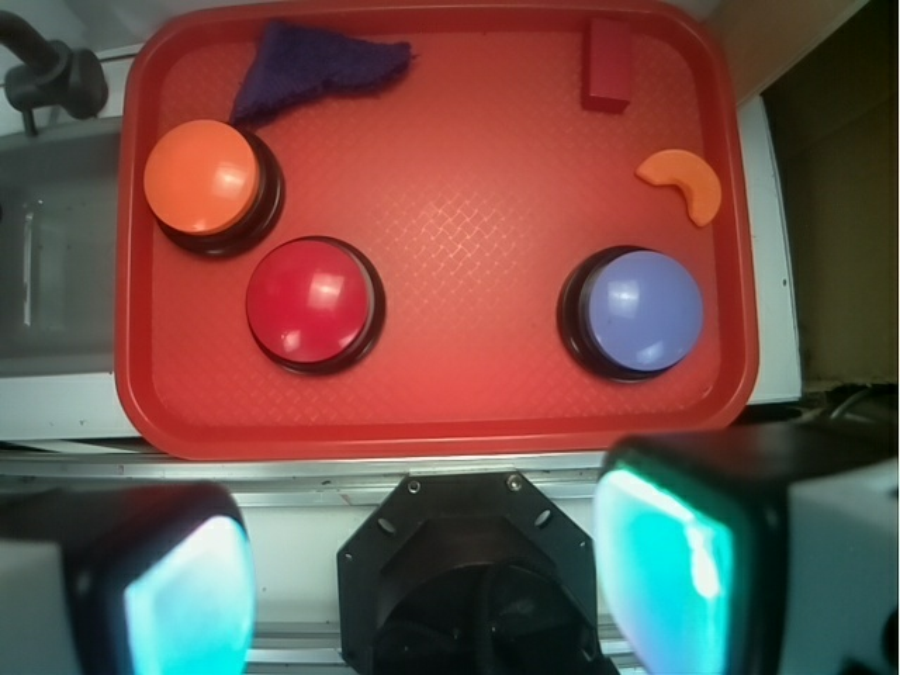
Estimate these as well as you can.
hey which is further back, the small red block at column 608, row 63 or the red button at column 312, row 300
small red block
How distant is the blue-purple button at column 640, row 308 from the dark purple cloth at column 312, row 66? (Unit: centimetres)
25.3
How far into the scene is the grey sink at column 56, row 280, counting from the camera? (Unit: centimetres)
30.0
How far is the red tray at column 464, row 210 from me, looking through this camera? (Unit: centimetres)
30.2
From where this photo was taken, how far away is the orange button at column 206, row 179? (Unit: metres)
0.266
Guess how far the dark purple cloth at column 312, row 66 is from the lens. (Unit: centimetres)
28.9
